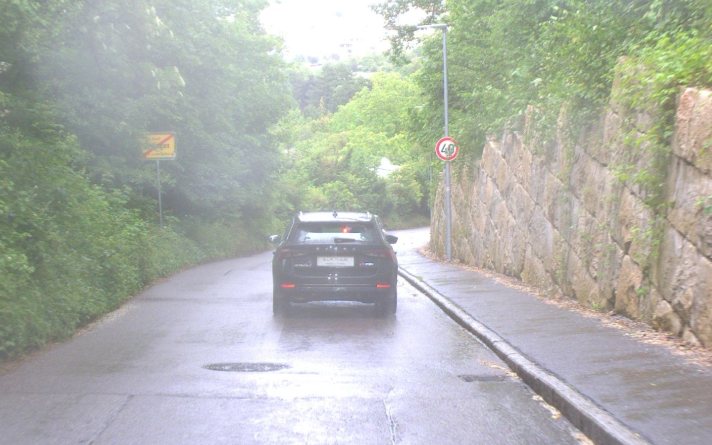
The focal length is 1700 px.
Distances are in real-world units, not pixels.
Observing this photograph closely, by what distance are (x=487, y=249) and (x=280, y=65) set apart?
20721 mm

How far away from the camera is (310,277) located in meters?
22.7

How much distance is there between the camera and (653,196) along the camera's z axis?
19.0 metres

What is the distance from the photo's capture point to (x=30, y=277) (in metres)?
16.9

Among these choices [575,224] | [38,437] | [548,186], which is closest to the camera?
[38,437]

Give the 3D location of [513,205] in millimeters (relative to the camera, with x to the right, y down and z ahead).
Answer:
(3151, -331, 33880)

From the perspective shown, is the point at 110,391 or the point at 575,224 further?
the point at 575,224

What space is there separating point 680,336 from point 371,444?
242 inches

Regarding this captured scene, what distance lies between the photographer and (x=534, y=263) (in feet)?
94.6

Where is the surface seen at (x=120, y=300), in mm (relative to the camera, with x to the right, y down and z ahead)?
(-3370, 1114, 24283)

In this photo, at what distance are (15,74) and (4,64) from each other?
43.7 inches

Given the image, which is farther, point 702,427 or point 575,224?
point 575,224

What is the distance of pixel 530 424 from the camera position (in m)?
12.6

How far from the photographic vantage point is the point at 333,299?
896 inches

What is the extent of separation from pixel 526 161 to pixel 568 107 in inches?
206

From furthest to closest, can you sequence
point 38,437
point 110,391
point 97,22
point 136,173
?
point 136,173
point 97,22
point 110,391
point 38,437

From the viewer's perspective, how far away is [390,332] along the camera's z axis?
2105 centimetres

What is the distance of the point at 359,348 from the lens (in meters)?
18.8

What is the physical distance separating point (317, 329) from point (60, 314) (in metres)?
4.95

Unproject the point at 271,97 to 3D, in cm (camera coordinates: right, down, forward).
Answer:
(-276, -402, 5504)

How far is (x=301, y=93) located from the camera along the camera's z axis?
212ft

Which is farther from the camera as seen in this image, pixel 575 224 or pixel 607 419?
pixel 575 224

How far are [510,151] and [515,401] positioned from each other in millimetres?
22567
